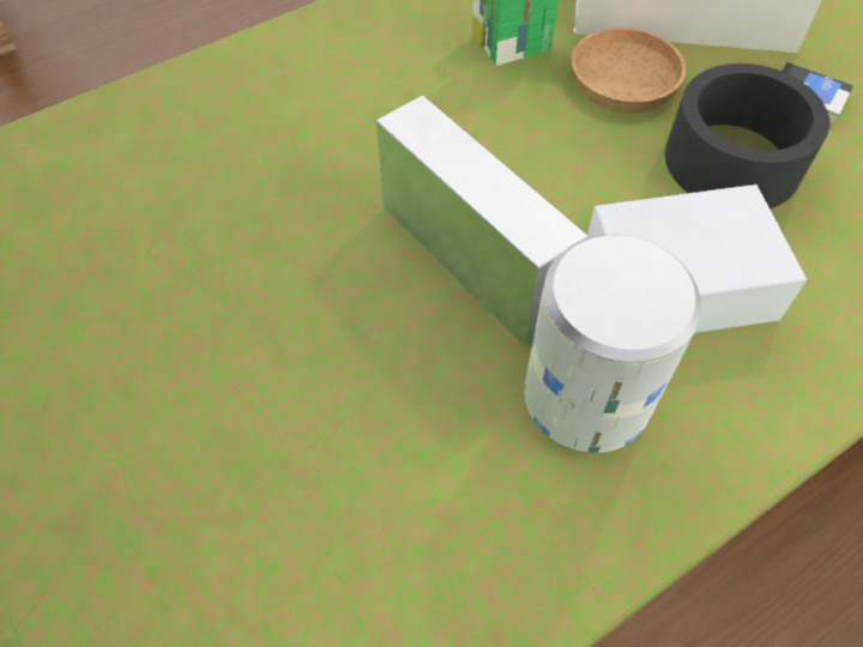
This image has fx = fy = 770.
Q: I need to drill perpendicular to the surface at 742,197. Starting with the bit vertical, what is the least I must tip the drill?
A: ~0°
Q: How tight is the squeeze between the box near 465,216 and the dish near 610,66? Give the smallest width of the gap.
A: ~0.15 m
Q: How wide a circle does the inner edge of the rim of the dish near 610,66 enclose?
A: ~0.08 m
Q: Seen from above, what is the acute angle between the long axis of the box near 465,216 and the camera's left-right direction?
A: ~51°
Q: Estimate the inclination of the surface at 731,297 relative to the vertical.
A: ~0°
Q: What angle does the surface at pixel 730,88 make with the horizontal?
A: ~90°
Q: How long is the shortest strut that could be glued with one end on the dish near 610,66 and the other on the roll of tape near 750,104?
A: ~0.02 m
